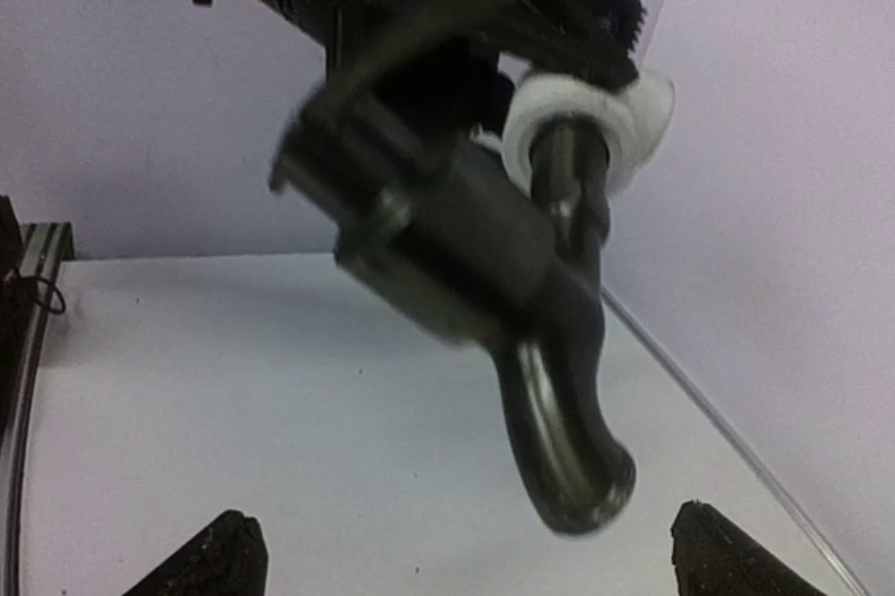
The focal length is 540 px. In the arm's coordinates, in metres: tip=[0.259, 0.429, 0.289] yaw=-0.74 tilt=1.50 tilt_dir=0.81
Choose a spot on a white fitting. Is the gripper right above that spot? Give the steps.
White fitting: pixel (631, 117)
Spot straight below the gripper: (477, 541)
Error right in the image ≈ 0.028 m
Error up in the image ≈ 0.088 m
Image right, in the arm's axes = (cos(yaw), sin(yaw)) = (cos(-0.74), sin(-0.74)) = (0.738, -0.674)
Image up, in the arm's axes = (-sin(yaw), cos(yaw)) = (0.674, 0.738)
Move = error right * image right + error up * image up = 0.028 * (0.738, -0.674) + 0.088 * (0.674, 0.738) = (0.080, 0.046) m
Goal = tip + move = (0.259, 0.429) + (0.080, 0.046) = (0.339, 0.475) m
Distance to move = sqrt(0.080^2 + 0.046^2) = 0.092 m
Lined up (within 0.02 m)? 0.092 >= 0.02, so no
